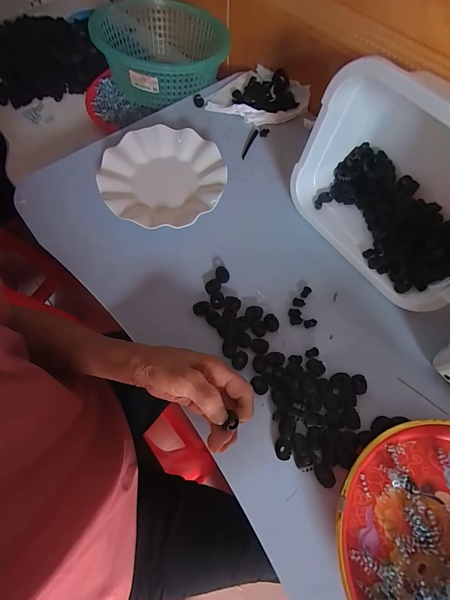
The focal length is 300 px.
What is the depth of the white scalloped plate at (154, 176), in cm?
44.0
